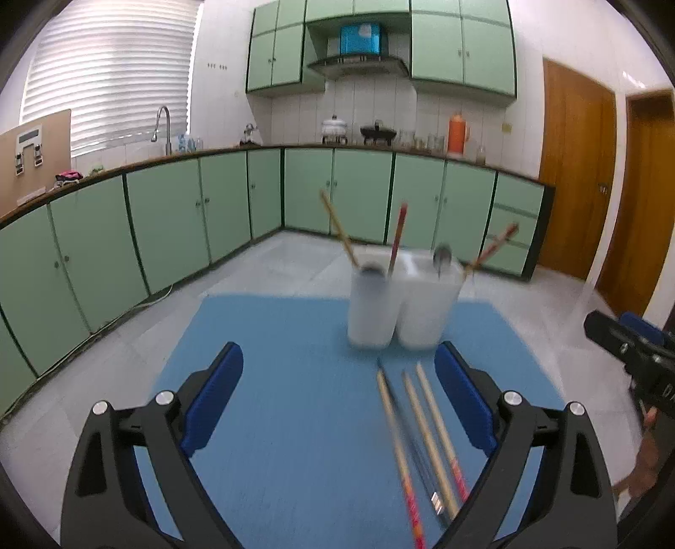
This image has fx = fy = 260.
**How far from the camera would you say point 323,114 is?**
220 centimeters.

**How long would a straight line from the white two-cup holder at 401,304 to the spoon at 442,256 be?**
9 centimeters.

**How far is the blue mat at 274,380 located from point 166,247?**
130 centimeters.

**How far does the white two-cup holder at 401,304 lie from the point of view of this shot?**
33 centimeters.

